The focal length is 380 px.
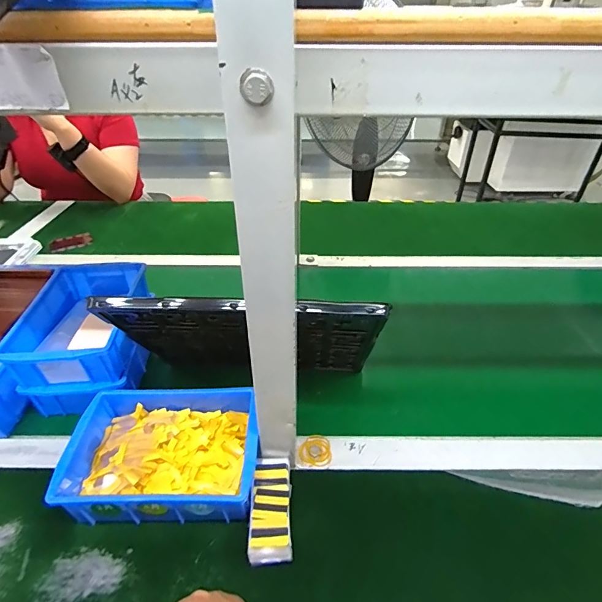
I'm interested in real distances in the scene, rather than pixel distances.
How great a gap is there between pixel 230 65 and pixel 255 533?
1.280ft

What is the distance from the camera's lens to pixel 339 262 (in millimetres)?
807

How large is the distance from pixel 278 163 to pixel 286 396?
223 mm

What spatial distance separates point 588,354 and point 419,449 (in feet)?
1.076

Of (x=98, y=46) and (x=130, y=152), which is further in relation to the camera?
(x=130, y=152)

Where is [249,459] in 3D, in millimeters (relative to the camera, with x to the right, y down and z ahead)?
(-53, 162, 389)

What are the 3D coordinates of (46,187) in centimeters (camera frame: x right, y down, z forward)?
(-75.0, -33.3, 112.1)

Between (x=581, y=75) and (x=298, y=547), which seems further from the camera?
(x=298, y=547)

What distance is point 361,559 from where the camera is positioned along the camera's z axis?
373mm

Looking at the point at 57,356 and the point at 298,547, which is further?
the point at 57,356

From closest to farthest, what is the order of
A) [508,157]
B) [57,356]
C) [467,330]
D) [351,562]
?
[351,562]
[57,356]
[467,330]
[508,157]

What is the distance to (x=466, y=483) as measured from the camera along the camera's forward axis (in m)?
0.430

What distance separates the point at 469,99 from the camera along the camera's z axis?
24.3cm

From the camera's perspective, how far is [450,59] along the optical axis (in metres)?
0.232

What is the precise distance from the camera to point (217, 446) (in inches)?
17.09

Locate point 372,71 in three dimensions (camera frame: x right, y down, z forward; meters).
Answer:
(0.044, -0.142, 0.235)

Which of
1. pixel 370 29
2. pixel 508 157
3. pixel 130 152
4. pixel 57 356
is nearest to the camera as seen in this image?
pixel 370 29

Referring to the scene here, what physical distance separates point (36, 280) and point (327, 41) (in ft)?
1.975

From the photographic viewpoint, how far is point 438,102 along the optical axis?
245 millimetres

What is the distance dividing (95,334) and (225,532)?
30.9 cm

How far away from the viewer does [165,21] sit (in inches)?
8.71

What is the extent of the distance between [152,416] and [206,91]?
37.2cm

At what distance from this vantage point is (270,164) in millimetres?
233
